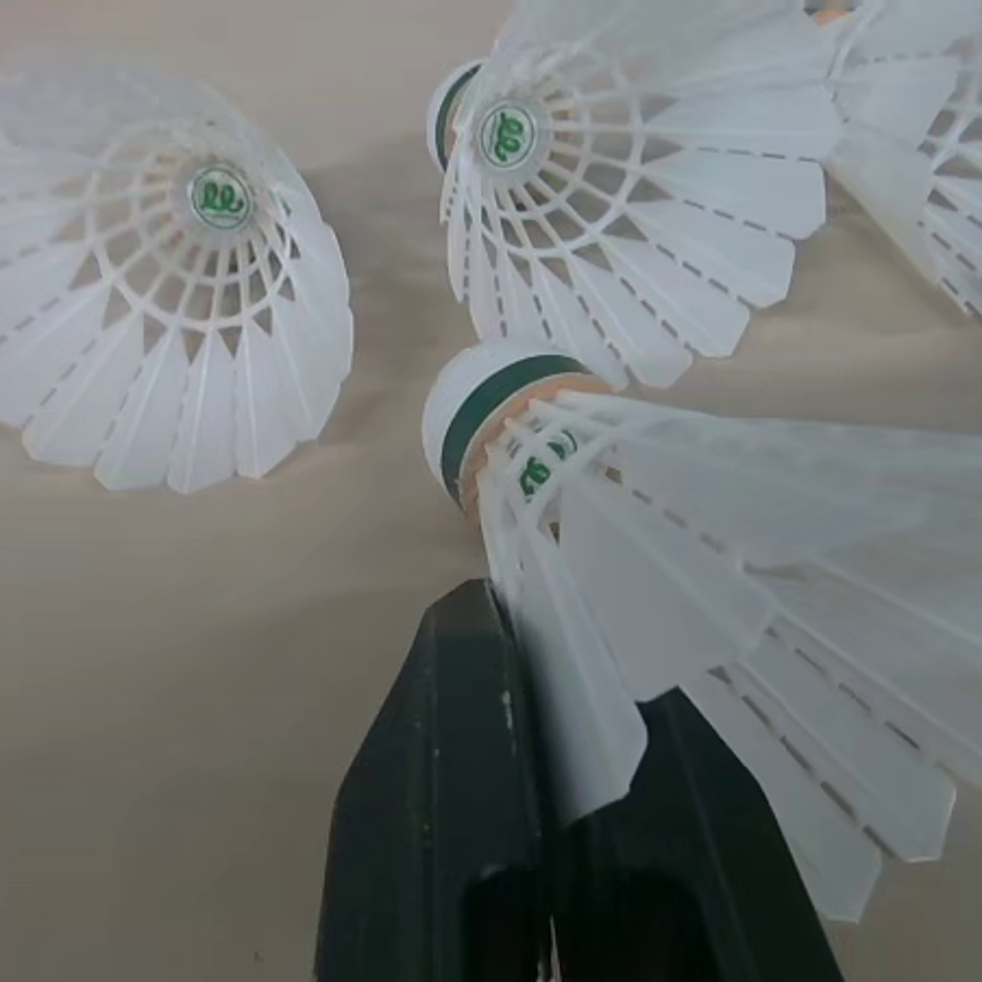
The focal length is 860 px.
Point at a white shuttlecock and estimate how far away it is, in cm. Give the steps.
Position in the image: (125, 255)
Endpoints: (99, 478), (154, 72)
Size in the image = sqrt((154 - 99)**2 + (478 - 72)**2) = 410 px
Physical size ~ 6.3 cm
Distance from the camera = focal length * physical size / size in the image = 860 * 6.3 / 410 = 13.2 cm
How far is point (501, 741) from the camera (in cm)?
6.5
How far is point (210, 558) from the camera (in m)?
0.12
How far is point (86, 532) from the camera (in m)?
0.13
